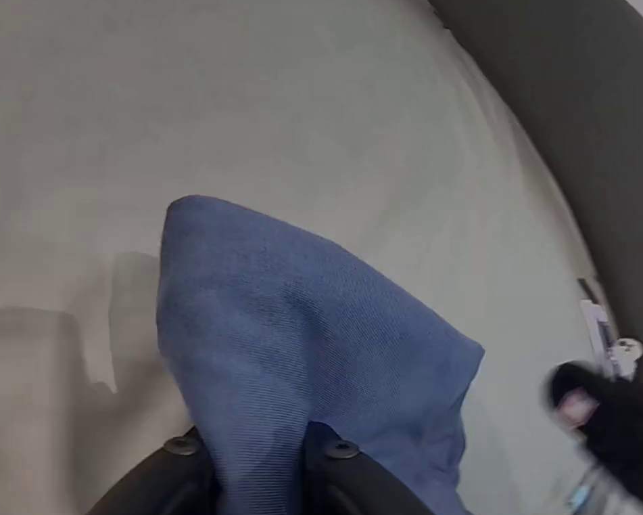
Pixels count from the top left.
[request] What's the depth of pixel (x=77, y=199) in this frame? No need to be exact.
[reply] 7 in
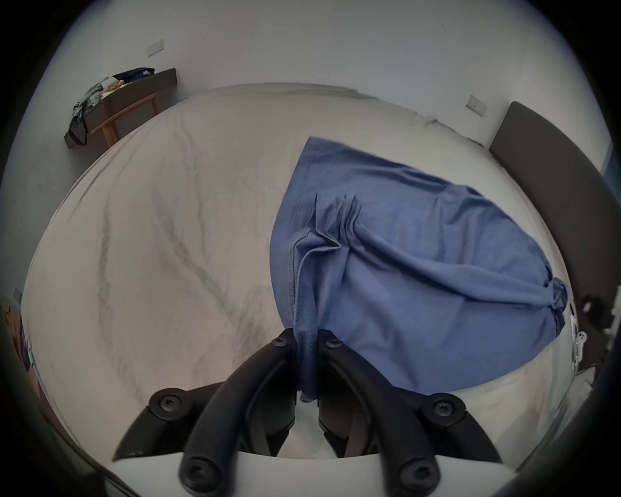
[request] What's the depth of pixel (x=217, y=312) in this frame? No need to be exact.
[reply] 5 in
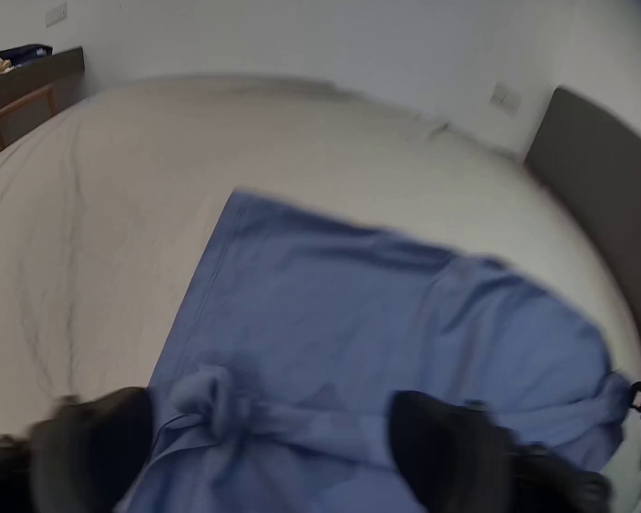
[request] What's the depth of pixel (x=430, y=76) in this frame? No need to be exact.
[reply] 35 in
